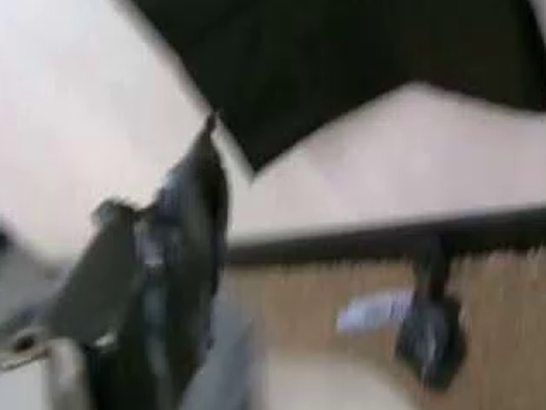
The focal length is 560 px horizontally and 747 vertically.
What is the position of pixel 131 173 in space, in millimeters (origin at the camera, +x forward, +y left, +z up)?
(750, 175, 31)

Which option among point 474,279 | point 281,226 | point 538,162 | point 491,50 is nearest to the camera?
point 491,50

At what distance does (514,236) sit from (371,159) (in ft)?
0.542

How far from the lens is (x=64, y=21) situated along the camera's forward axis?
594 millimetres

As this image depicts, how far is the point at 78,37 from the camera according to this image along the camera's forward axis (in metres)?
0.601

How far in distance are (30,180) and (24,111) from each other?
0.477ft

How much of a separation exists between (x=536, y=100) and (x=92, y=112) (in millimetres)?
503

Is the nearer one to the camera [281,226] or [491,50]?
[491,50]

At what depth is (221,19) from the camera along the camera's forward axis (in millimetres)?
453

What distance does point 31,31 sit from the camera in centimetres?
62.1

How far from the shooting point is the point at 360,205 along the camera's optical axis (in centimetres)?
63.4

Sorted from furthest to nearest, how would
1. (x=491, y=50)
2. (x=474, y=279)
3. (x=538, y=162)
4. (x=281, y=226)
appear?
(x=281, y=226)
(x=474, y=279)
(x=538, y=162)
(x=491, y=50)

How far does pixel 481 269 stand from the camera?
0.597 metres

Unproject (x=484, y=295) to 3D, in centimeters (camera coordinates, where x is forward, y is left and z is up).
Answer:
(58.2, -22.9, -7.4)

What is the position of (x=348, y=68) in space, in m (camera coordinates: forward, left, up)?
(0.459, -0.063, 0.085)

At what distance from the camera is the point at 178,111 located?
2.062 ft

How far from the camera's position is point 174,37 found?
18.62 inches

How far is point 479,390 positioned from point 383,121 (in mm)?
227

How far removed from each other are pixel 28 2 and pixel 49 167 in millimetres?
258

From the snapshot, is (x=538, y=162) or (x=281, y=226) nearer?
(x=538, y=162)

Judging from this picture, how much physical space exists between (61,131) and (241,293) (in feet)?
0.912

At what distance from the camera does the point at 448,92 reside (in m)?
0.427

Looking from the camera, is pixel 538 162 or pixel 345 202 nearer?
pixel 538 162
